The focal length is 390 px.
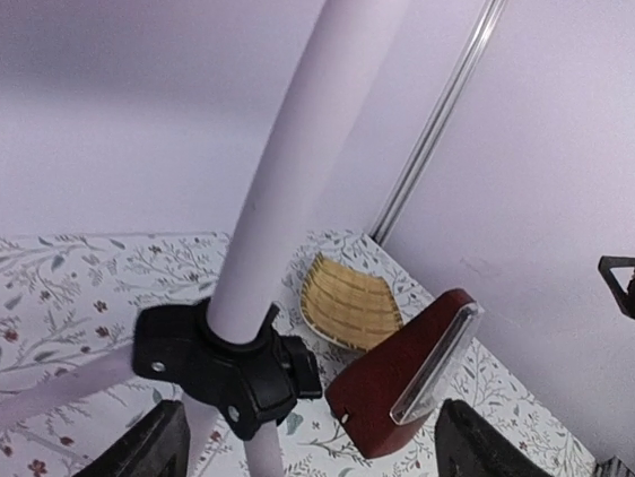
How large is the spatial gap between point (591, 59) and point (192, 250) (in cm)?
78.3

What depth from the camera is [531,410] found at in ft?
1.813

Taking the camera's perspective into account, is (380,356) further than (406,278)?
No

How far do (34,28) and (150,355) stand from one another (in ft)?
1.313

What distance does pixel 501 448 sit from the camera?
0.067 m

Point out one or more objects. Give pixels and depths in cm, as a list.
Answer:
- pole (293, 154): 9.2 cm

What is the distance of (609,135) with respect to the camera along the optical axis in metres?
0.534

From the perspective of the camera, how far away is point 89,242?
1.573 ft

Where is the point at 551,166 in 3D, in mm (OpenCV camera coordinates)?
(440, -132, 623)

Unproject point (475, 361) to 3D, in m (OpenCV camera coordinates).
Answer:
(0.278, 0.217, 0.619)

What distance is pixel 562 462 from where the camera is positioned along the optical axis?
0.461 meters

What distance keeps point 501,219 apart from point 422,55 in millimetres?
355

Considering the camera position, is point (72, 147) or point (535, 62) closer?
point (72, 147)

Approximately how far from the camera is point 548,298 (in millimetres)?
640

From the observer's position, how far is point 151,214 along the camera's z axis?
538 mm

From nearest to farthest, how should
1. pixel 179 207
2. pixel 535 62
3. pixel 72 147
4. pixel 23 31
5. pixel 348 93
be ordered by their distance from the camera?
pixel 348 93 → pixel 23 31 → pixel 72 147 → pixel 179 207 → pixel 535 62

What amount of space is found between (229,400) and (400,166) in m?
0.772

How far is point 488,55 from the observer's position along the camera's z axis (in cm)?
69.2
